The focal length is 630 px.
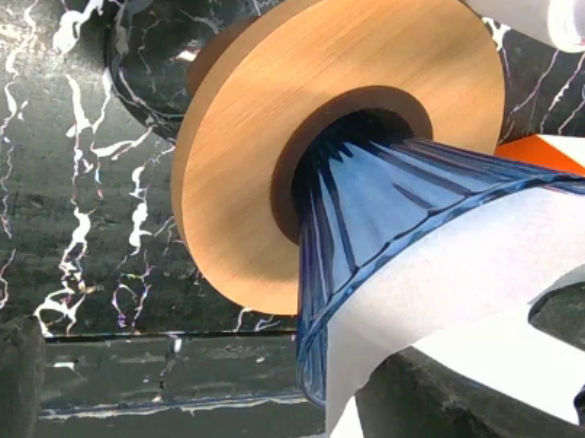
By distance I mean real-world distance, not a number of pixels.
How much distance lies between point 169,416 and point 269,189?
1.035ft

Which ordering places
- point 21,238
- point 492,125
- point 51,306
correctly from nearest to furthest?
1. point 492,125
2. point 21,238
3. point 51,306

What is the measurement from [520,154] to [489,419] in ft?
1.31

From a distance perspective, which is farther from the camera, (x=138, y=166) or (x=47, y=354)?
(x=47, y=354)

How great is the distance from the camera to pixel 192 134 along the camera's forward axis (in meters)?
0.18

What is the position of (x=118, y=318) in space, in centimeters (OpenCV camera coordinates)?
(-11.1, 6.3, 38.6)

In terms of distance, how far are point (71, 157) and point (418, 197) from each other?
8.54 inches

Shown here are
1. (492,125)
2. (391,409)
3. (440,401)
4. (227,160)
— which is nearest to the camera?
(440,401)

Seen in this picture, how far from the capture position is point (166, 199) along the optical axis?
1.170 feet

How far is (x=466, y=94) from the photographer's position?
0.22 metres

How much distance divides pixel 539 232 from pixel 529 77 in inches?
13.46

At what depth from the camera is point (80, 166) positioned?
31.9 cm

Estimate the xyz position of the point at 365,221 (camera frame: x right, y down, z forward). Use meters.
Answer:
(0.017, 0.001, 0.157)

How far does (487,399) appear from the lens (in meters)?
0.10

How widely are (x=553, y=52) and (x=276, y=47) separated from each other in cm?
32.4

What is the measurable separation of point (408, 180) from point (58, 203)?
224 millimetres

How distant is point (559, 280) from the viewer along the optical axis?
126 millimetres

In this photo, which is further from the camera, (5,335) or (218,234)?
(218,234)

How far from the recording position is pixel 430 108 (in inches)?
8.41

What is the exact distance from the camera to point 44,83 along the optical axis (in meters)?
0.29

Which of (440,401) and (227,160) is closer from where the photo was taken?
(440,401)

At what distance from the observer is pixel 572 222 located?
0.13 metres

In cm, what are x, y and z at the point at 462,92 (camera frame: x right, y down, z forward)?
(5.4, -4.1, 21.7)
